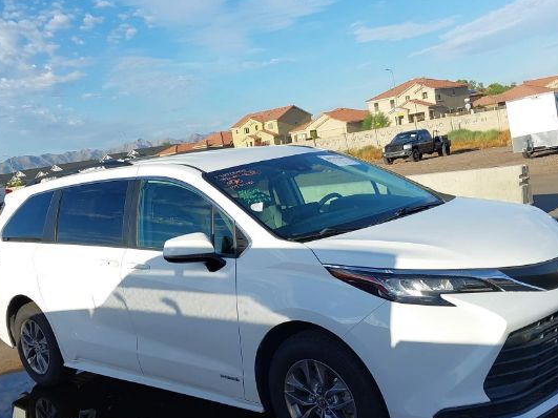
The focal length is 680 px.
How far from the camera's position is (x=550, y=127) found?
2765cm

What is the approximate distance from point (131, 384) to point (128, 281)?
141 cm

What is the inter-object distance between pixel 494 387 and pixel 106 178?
325cm

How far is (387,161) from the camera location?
122 feet

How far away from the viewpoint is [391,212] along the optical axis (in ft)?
14.7

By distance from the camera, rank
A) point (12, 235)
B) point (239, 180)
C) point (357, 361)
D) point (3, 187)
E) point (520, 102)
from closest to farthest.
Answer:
point (357, 361) < point (239, 180) < point (12, 235) < point (520, 102) < point (3, 187)

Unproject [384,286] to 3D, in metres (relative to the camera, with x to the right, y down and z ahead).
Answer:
(0.53, 0.39, 3.50)

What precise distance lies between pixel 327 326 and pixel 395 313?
1.23ft

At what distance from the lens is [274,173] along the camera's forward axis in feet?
15.6

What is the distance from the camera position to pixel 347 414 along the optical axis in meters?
3.65

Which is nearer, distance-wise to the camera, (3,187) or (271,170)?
(271,170)

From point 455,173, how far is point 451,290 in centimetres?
864

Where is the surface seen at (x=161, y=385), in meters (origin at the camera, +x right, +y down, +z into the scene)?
(-0.81, 1.22, 4.62)

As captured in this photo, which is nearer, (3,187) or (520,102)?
(520,102)

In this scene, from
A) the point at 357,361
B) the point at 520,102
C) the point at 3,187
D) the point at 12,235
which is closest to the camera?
the point at 357,361

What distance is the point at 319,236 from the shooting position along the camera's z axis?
4009 mm

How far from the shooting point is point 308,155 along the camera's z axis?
5236 mm

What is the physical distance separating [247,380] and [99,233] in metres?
1.83

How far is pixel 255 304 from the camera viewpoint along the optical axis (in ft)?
12.8

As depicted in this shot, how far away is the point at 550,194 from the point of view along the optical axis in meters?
15.0

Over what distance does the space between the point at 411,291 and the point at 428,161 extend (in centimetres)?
3328

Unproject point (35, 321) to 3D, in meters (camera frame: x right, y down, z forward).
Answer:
(-2.11, 0.98, 5.73)

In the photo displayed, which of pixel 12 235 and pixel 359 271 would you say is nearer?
pixel 359 271
